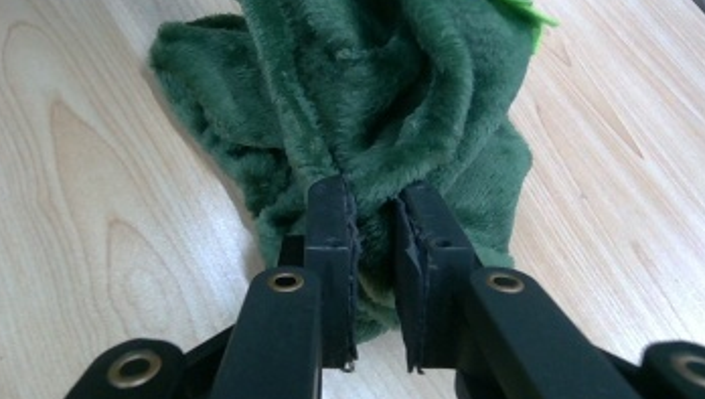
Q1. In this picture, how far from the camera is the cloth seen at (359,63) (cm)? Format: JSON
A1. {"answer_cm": 10.8}

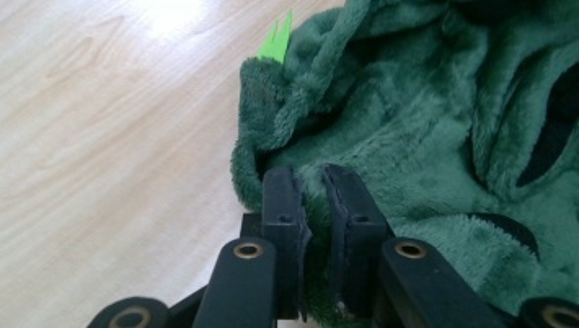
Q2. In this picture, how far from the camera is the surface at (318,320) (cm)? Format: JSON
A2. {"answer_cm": 9.1}

